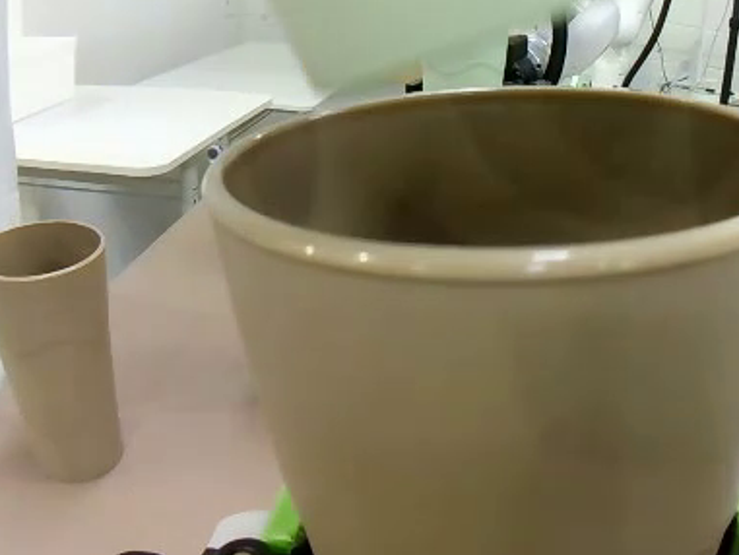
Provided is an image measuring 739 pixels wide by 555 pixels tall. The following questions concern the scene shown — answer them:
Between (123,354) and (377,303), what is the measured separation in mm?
579

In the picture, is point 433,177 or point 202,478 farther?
point 202,478

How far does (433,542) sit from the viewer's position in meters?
0.08

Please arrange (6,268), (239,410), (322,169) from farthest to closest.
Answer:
(239,410), (6,268), (322,169)

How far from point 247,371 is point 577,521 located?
53.0 centimetres

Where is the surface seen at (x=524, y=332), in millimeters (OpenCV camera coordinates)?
(13, 5, 59)

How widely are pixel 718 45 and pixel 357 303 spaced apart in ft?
11.07

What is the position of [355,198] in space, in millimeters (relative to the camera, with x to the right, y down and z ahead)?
(-2, -13, 113)

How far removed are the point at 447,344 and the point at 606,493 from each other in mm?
26

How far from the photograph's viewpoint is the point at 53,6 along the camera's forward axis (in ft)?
5.89

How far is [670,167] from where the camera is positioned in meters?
0.10

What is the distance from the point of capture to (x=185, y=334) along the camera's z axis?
2.064 feet

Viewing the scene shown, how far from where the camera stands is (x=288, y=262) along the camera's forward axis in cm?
6.5

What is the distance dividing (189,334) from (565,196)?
554 mm

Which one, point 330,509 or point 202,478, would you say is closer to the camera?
point 330,509

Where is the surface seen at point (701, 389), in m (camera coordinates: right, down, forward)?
(0.033, 0.012, 0.065)

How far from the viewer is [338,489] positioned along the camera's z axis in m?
0.08

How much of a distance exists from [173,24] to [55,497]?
8.407 ft

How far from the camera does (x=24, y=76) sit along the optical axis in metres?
1.35

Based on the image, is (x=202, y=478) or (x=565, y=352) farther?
(x=202, y=478)

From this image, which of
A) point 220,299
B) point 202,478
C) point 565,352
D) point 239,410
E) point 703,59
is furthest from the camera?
point 703,59

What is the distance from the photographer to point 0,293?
0.36 meters

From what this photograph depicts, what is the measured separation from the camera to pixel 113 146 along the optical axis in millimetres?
1183
